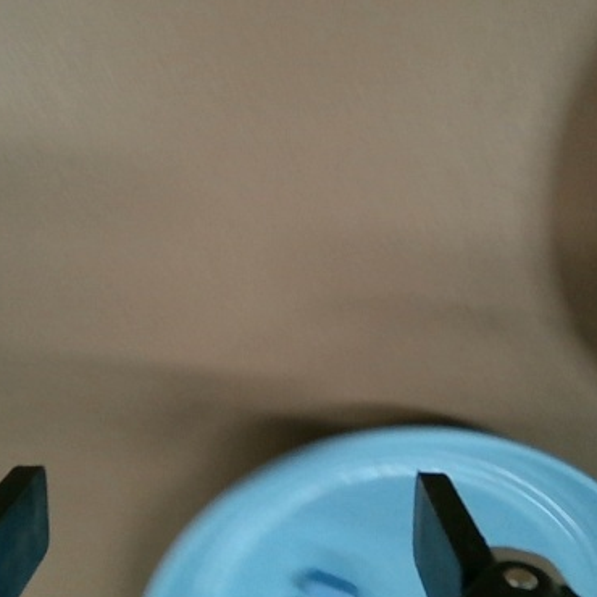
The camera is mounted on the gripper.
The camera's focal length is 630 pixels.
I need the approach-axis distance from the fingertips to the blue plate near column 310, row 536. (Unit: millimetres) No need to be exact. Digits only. 60
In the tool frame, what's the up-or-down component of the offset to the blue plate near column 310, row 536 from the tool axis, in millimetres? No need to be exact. 42 down
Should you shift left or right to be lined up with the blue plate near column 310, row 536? right
